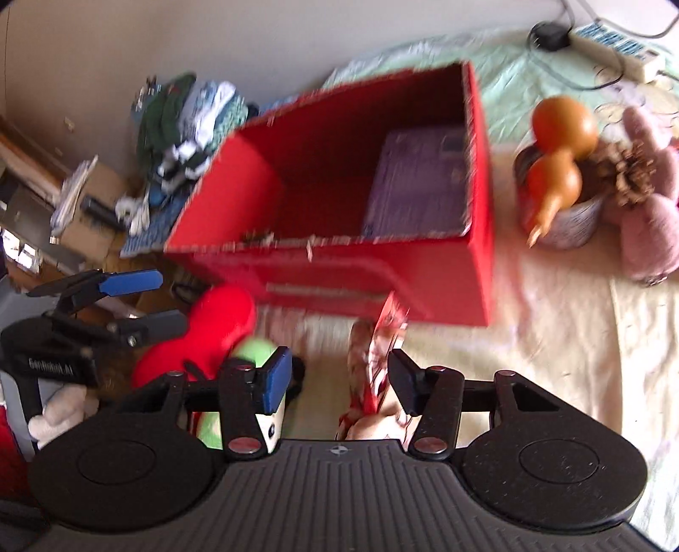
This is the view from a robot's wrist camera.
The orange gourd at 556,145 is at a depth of 0.17 metres.
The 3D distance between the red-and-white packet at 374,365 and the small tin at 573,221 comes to 0.18 metres.
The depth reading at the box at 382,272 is 0.19 metres.
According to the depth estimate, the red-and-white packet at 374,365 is 0.21 metres from the camera.
